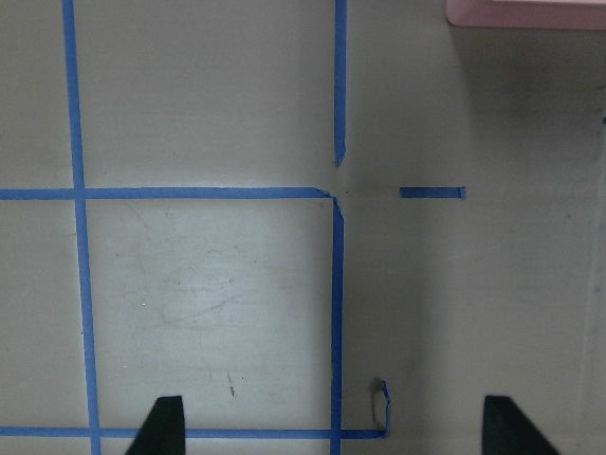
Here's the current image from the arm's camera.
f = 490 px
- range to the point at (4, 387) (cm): 48.2
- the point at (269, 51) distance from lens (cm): 43.5
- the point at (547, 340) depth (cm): 47.2
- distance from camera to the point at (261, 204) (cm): 45.5
